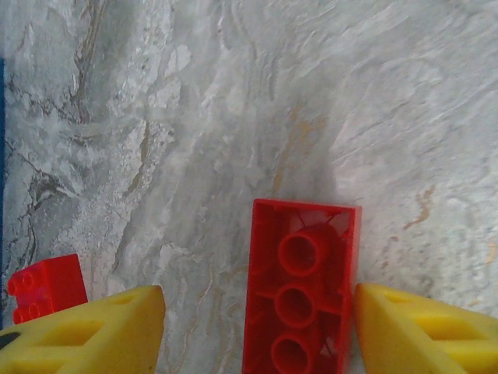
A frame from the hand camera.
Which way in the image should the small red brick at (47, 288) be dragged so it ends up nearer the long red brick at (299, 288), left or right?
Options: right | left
right
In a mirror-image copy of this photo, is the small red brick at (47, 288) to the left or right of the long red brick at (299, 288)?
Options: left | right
right
